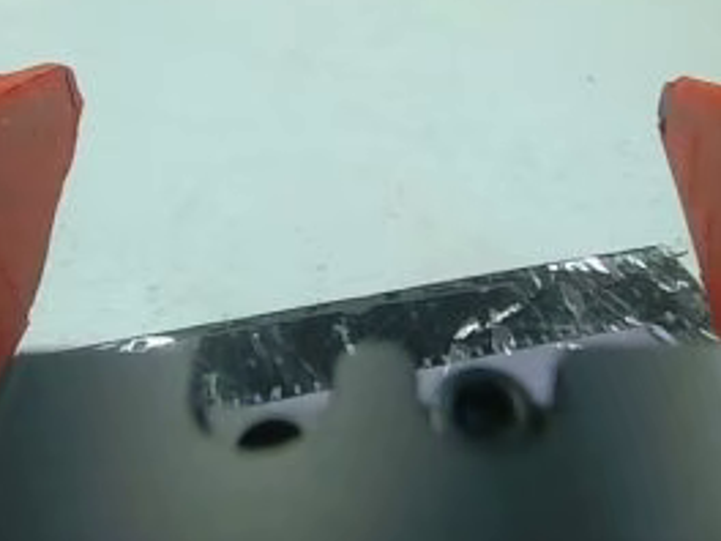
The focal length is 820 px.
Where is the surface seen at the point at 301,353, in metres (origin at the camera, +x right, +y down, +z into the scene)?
(-0.009, 0.012, 0.125)

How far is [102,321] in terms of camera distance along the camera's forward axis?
15.6 centimetres

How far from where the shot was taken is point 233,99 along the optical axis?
8.29 inches

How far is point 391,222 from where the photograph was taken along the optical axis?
180mm

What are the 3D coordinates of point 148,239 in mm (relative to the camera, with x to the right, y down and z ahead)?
(-44, -7, 171)

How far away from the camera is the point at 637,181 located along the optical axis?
0.200m

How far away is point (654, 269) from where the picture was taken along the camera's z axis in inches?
5.62

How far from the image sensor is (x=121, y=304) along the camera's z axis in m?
0.159

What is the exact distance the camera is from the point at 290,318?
129 millimetres

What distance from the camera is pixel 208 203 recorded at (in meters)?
0.180

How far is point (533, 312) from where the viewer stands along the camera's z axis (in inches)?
5.26
